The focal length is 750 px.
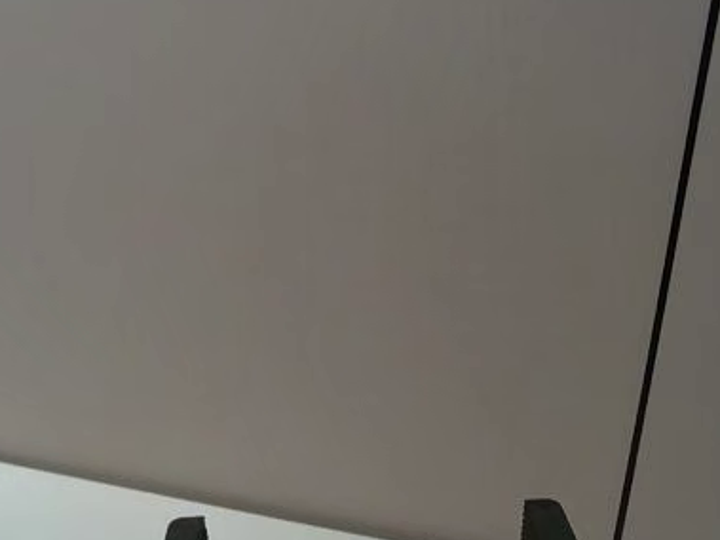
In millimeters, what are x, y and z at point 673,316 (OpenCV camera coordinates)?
(157, 24, 376)

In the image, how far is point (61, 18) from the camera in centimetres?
42.0

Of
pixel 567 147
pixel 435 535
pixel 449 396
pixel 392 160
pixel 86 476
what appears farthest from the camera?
pixel 86 476

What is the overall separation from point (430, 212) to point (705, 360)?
15.9 cm

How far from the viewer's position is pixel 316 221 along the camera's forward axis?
1.367ft

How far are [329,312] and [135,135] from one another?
14.9cm

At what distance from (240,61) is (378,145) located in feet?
0.278

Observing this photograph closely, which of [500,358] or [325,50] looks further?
[500,358]

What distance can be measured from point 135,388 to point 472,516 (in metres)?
0.236

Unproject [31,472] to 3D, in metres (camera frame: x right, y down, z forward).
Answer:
(-0.237, 0.146, 0.522)

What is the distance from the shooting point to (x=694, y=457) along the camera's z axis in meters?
0.397

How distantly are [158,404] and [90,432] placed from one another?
2.63 inches

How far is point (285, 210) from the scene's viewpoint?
0.420 m

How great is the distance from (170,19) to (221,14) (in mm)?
30

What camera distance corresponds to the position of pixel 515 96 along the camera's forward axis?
1.196ft

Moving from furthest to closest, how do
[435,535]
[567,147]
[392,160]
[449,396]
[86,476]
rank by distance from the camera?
[86,476] → [435,535] → [449,396] → [392,160] → [567,147]

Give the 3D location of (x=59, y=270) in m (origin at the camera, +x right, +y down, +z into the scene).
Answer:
(-0.194, 0.001, 0.480)

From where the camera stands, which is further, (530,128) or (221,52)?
(221,52)

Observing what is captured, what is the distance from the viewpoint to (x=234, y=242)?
1.433 ft

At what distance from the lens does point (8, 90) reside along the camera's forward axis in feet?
1.460

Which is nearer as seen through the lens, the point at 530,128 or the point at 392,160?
the point at 530,128

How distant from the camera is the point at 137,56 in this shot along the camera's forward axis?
0.414 meters

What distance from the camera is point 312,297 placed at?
0.434 m
